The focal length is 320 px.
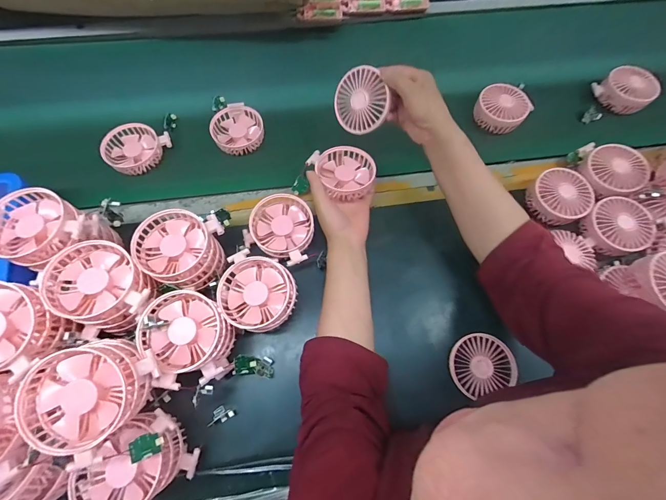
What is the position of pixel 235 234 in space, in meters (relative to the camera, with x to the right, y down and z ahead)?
(-0.156, -0.024, 0.514)

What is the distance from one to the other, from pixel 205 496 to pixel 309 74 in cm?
87.2

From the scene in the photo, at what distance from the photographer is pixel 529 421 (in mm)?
379

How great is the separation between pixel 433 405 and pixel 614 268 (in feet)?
1.078

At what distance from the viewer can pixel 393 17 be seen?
2.356 feet

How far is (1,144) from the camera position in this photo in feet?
1.880

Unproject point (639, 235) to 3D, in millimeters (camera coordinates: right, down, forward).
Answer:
(445, -21, 467)

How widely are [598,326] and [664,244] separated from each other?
0.286 meters

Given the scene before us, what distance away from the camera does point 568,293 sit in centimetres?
33.5

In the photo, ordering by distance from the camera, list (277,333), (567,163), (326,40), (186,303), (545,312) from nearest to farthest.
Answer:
(545,312), (186,303), (277,333), (567,163), (326,40)

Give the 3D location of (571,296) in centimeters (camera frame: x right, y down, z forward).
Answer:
(24.6, 4.8, 33.1)

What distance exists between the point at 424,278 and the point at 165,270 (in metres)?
0.367

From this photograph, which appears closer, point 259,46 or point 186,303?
point 186,303

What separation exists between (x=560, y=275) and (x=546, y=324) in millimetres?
56

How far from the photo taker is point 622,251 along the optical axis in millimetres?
467

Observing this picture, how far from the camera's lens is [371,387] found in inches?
15.51

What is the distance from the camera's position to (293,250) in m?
0.453

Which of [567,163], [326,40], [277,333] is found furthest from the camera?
[326,40]

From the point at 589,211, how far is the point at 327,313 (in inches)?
16.73

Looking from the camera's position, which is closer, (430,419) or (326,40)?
(430,419)

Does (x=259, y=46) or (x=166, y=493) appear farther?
(x=259, y=46)

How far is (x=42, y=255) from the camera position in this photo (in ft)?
1.247

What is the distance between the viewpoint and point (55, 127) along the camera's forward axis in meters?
0.610
